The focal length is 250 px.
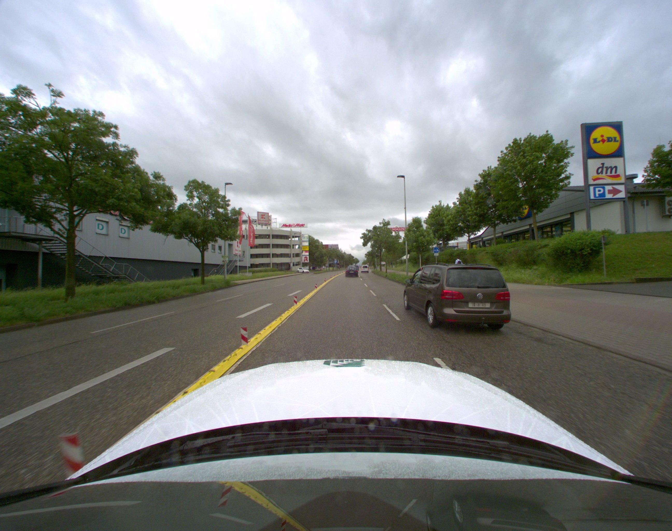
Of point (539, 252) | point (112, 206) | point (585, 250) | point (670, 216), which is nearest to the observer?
point (112, 206)

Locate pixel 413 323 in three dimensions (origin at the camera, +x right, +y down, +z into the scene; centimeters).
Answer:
(197, 159, 678)

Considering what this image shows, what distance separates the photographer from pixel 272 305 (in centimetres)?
1022

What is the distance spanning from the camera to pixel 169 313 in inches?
364

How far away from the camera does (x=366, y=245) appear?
48611mm

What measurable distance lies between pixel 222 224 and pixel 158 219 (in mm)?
8101

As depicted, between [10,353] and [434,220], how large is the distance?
49296 millimetres

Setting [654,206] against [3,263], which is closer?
[3,263]

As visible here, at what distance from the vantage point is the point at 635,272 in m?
13.7

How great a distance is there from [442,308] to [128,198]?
41.0 feet

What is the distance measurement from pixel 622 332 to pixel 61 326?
1505 centimetres

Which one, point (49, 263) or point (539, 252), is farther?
point (49, 263)

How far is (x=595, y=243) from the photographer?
14.0 m

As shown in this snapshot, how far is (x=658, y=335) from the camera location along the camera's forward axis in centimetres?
505

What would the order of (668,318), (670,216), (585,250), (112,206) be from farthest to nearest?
(670,216) > (585,250) > (112,206) > (668,318)

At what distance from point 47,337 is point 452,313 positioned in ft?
31.5

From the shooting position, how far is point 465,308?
16.9 feet

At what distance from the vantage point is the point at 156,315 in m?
8.94

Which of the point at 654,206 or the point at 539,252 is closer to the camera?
the point at 539,252

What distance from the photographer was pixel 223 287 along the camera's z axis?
72.9 feet

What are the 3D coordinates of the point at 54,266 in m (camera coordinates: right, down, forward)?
(-25.18, 0.18, 22.08)

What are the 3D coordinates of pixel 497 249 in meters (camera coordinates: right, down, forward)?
(15.15, -1.42, 24.30)

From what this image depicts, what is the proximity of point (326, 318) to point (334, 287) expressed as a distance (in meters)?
11.0
